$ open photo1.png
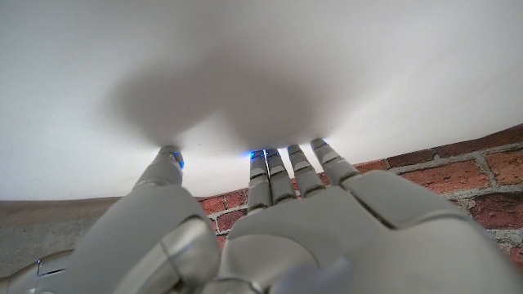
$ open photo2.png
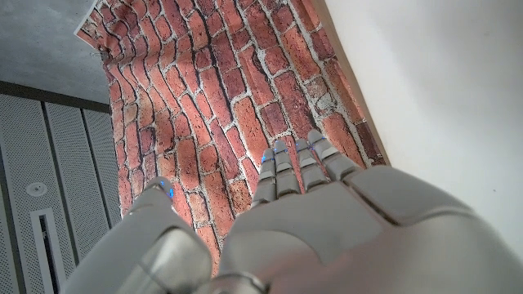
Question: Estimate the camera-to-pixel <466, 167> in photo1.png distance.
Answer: About 368 millimeters from the camera.

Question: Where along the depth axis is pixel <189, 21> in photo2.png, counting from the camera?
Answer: About 709 millimeters from the camera.

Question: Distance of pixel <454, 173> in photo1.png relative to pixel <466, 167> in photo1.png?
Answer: Best guess: 22 millimeters.

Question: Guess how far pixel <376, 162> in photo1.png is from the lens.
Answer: Looks like 465 millimeters.

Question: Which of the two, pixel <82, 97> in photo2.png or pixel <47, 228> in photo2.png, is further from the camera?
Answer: Pixel <82, 97> in photo2.png sits farther back.

